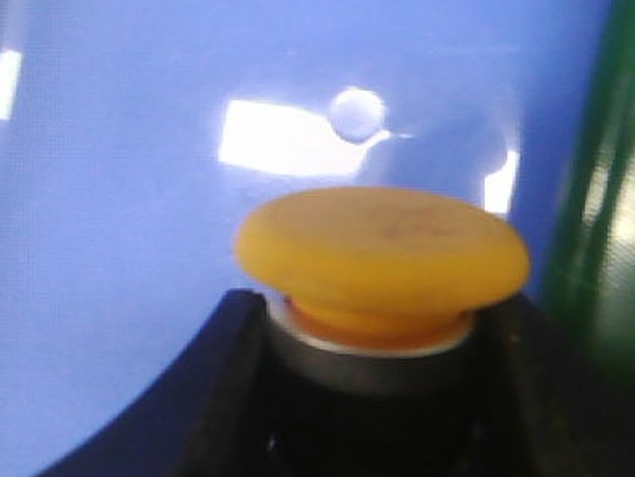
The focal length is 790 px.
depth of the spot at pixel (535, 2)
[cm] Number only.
20.7
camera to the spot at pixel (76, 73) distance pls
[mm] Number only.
228
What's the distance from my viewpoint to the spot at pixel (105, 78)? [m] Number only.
0.226
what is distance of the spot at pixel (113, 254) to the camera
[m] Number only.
0.231
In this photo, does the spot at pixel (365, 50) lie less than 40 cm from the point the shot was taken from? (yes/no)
yes
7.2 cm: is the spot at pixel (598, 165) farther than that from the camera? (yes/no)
yes
